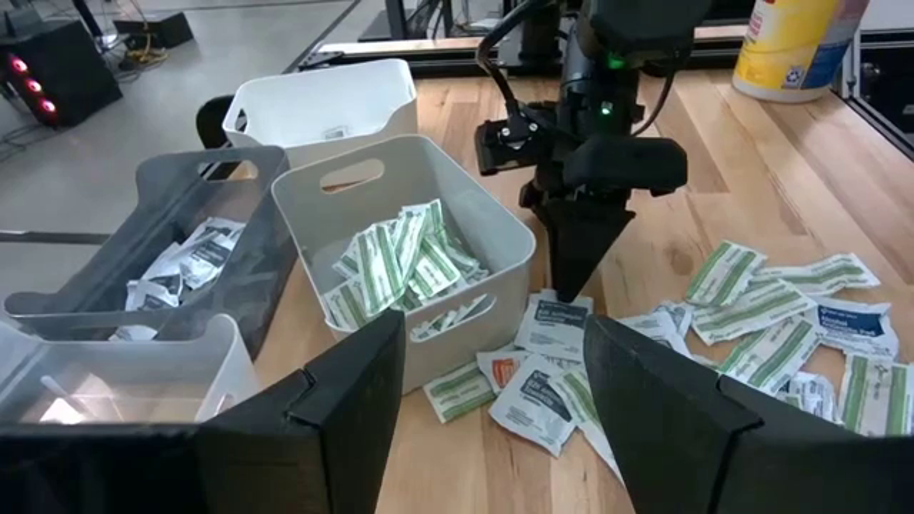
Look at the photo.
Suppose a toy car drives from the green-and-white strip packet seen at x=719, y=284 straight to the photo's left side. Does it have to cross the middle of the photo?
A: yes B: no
A
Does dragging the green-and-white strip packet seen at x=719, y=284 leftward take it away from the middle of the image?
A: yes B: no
B
